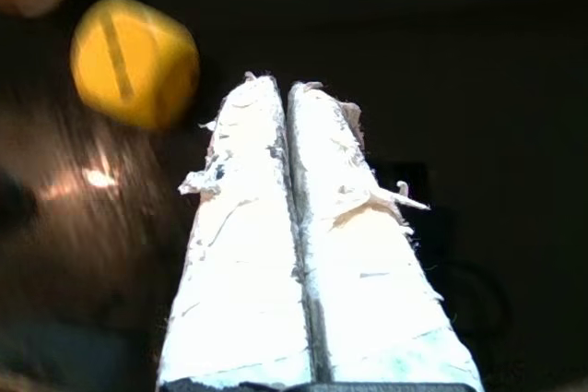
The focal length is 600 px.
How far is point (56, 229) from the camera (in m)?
0.360
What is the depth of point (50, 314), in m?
0.354
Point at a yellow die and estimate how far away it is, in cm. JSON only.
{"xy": [133, 53], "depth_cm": 30.9}
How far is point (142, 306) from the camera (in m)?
0.340
